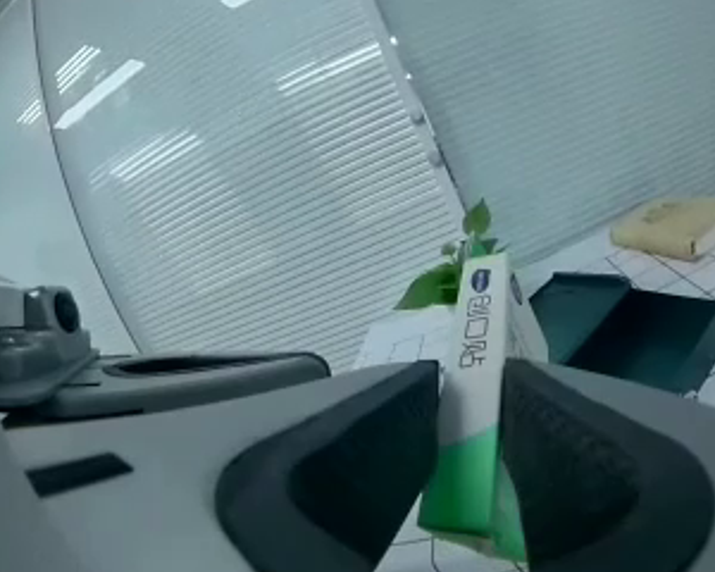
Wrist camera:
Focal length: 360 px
- Distance from camera to pixel (365, 208) minus distance to pixel (365, 480): what is it?
- Around 31.2 in, I think.
- which one closer to camera, pixel (191, 327) or pixel (692, 389)?
- The closer one is pixel (692, 389).
- What depth does the camera see pixel (234, 384) at?
- Roughly 5.6 in.
- How far away from the viewer does pixel (475, 72) sit?
- 27.2 in.
- Is pixel (382, 480) less than 2 in from the camera? Return a boolean.
- false
